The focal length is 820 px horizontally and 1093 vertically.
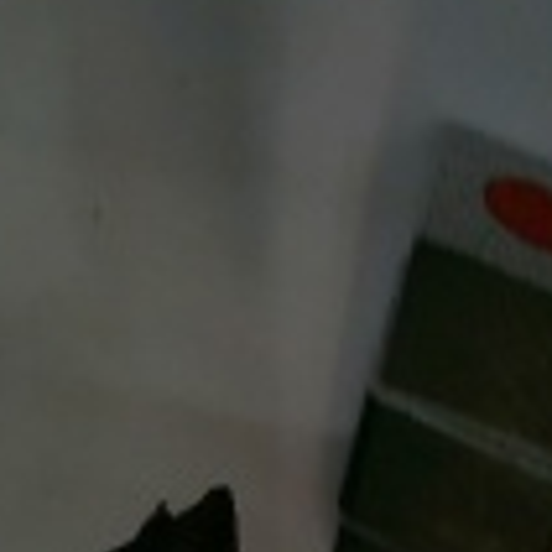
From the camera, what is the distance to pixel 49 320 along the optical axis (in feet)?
0.709

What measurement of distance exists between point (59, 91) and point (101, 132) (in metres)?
0.011

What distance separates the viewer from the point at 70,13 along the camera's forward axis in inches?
7.33

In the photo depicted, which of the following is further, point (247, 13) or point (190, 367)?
point (190, 367)

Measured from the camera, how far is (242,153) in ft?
0.602

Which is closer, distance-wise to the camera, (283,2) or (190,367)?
(283,2)

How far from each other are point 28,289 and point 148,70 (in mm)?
58

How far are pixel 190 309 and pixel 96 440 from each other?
1.78 inches

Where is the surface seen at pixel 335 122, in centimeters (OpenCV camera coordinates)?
(1.3, -2.4, 17.4)

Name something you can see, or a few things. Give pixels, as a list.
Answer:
- sushi (486, 486)

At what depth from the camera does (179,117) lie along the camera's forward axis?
0.186 metres

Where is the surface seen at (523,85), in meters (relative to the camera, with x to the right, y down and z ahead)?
(0.048, -0.028, 0.159)

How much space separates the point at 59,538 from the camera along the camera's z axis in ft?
0.796

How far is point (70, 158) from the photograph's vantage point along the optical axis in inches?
7.80

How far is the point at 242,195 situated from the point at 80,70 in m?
0.040

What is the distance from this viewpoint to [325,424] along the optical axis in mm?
200

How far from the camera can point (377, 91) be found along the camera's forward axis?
16.9 centimetres
